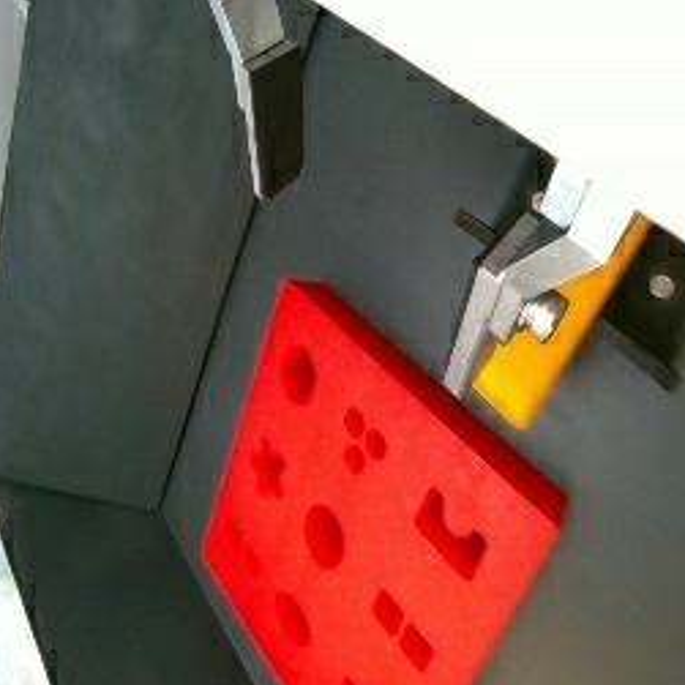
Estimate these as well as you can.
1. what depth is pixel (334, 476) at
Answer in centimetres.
The depth is 32.0 cm.
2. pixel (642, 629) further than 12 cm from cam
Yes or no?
yes
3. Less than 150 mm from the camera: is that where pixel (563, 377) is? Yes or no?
no
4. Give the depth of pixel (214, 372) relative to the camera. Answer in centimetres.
Approximately 46.6 cm.
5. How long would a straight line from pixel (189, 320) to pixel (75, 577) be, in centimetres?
24.6 cm
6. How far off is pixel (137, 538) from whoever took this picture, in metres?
I'd say 0.502 m.
